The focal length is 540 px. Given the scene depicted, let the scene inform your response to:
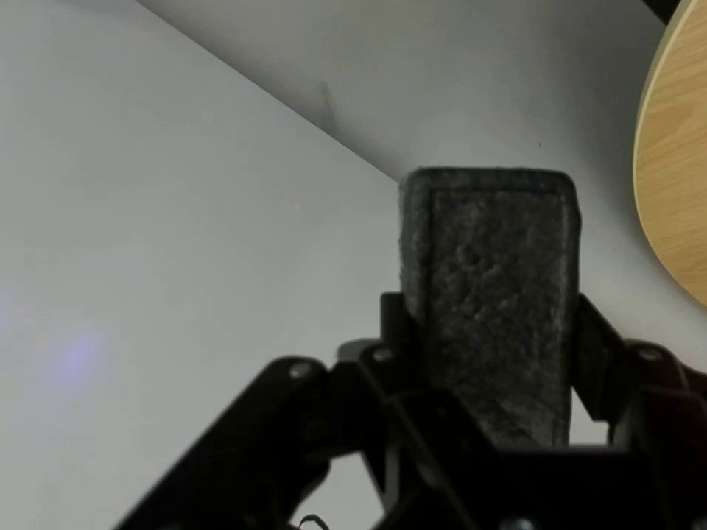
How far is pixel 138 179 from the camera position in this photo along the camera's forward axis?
397mm

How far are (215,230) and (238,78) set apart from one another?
0.123 metres

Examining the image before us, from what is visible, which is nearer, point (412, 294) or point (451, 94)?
point (412, 294)

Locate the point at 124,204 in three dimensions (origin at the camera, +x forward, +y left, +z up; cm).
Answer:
(39.5, 16.2, 4.3)

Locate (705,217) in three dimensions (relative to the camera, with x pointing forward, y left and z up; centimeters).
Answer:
(53.4, -35.9, 4.9)

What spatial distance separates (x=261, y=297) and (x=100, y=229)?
122 millimetres

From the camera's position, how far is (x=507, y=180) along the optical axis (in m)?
0.144

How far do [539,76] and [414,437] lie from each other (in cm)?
63.8

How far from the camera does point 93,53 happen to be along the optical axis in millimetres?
389

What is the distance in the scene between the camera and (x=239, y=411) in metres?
0.104

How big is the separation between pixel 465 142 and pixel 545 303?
1.442ft

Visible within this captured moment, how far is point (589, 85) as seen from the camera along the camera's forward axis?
66.1 cm

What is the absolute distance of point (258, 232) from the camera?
16.55 inches

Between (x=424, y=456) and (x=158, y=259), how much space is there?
0.353m

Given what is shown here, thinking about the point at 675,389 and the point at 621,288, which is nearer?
the point at 675,389

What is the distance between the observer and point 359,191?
450mm

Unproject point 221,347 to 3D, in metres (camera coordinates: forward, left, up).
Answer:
(0.413, 0.099, -0.063)

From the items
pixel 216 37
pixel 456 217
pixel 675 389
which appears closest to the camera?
pixel 675 389

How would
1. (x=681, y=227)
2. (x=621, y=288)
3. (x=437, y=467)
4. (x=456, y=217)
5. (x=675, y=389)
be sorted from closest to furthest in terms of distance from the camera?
(x=437, y=467), (x=675, y=389), (x=456, y=217), (x=681, y=227), (x=621, y=288)

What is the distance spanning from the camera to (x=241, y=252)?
16.45 inches

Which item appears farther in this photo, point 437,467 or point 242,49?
point 242,49

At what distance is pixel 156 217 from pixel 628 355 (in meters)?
0.351

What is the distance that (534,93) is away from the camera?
24.70 inches
